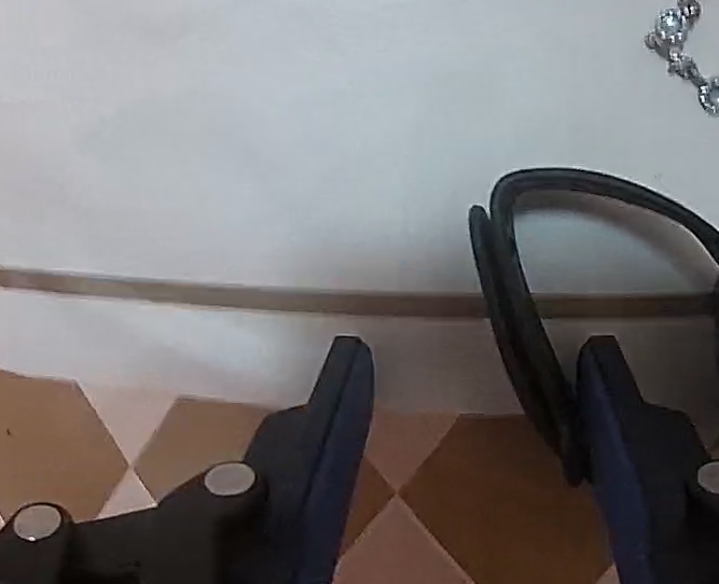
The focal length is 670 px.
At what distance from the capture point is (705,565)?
66mm

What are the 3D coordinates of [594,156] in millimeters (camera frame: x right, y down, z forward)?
(47, -27, 126)

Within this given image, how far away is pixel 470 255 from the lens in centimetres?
13.1

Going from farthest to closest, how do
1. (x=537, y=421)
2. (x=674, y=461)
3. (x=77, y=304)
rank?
(x=77, y=304)
(x=537, y=421)
(x=674, y=461)

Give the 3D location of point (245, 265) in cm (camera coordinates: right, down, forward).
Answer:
(-2.4, -0.5, 13.7)

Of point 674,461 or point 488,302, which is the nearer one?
point 674,461

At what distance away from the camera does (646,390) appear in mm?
128

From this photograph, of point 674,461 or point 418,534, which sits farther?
point 418,534

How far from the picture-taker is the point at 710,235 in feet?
0.385

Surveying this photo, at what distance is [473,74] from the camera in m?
0.128

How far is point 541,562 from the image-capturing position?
0.134 metres

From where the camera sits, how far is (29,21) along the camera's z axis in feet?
0.464

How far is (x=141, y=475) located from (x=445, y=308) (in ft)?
0.263

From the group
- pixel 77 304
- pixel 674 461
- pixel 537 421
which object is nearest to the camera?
pixel 674 461

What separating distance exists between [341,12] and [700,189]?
0.085 metres

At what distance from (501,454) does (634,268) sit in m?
0.047

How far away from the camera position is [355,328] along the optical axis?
0.135m

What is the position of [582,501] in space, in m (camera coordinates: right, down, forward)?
(0.046, 0.046, 0.131)

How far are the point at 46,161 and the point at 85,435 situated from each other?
0.064 meters

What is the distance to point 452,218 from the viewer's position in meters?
0.131

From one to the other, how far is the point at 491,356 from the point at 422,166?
0.041 meters
